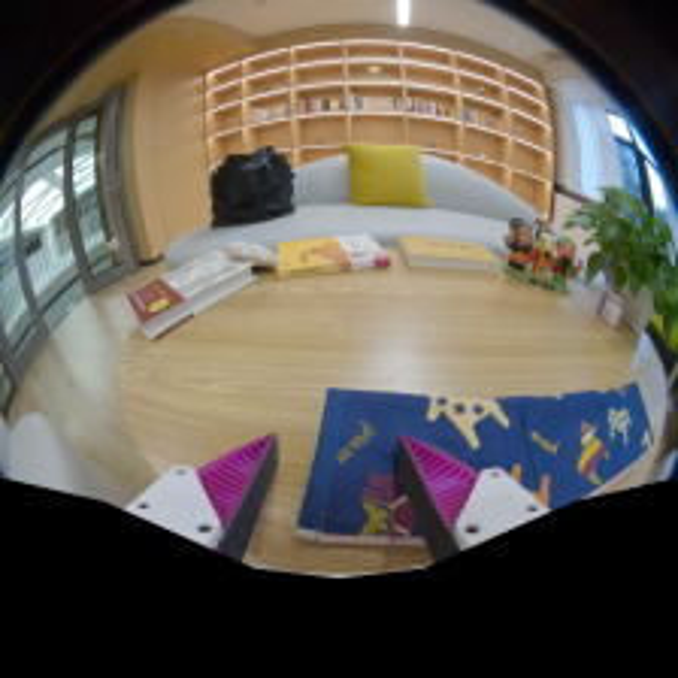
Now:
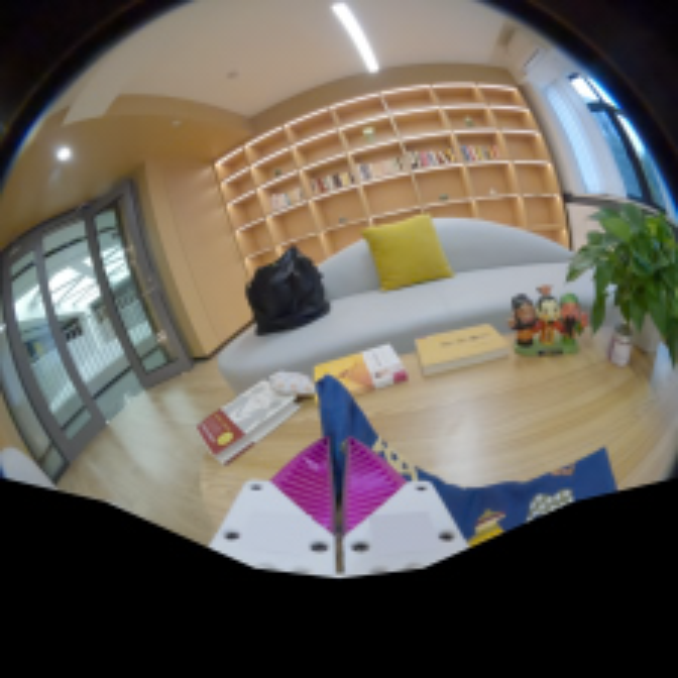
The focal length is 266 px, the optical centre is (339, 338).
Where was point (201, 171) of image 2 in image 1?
[191, 79]
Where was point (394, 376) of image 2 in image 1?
[375, 260]
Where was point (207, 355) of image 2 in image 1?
[154, 258]
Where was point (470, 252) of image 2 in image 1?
[451, 193]
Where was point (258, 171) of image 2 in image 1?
[249, 84]
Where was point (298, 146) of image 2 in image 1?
[296, 68]
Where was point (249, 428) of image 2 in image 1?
[191, 292]
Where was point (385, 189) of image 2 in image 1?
[373, 123]
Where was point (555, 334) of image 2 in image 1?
[547, 271]
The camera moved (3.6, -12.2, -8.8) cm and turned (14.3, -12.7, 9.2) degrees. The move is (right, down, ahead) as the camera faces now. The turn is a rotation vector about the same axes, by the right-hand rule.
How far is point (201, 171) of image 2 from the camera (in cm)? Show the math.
Same point in image 1: (191, 79)
Lens distortion: too large to triangulate
Depth ≈ 227.9 cm
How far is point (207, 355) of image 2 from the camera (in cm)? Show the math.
Same point in image 1: (154, 258)
Lens distortion: too large to triangulate
Depth ≈ 240.2 cm
